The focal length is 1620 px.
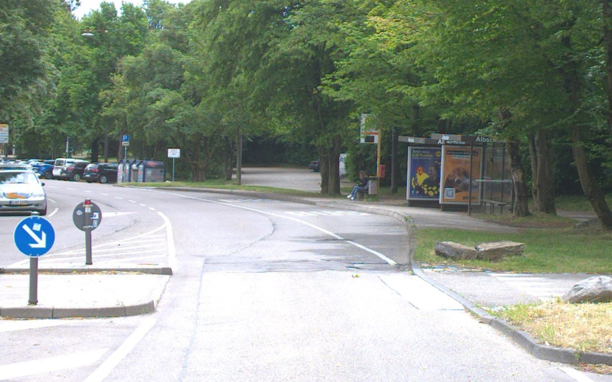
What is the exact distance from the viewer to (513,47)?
35242mm

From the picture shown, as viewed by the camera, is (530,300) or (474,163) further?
(474,163)

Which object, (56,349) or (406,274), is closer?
(56,349)

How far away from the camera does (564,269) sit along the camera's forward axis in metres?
23.3

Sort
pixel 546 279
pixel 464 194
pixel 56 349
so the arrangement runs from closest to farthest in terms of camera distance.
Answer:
pixel 56 349 < pixel 546 279 < pixel 464 194

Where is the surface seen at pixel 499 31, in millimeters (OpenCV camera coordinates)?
(4248, -3494, 35567)

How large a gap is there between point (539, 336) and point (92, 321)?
458cm

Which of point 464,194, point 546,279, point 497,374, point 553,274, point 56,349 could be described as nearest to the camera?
point 497,374

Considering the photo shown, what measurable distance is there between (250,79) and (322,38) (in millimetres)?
10630

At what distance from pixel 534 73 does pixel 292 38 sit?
34.4 m

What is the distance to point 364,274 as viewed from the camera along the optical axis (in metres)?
22.8

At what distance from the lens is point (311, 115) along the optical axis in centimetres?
7624

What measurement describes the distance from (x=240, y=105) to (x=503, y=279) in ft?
178

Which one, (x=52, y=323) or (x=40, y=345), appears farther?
(x=52, y=323)

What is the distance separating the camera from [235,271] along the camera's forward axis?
2354 cm

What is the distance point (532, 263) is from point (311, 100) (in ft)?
179

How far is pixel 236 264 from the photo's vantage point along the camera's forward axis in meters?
24.9

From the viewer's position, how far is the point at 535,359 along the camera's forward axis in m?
13.2

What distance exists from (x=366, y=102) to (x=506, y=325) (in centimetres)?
5567

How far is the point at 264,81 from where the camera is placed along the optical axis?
72.8m

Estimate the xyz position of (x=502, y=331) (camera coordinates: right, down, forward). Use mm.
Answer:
(1860, 1323, 15281)

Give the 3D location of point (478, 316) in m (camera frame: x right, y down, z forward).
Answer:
(1.80, 1.30, 16.94)

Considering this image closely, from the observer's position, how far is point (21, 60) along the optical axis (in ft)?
188
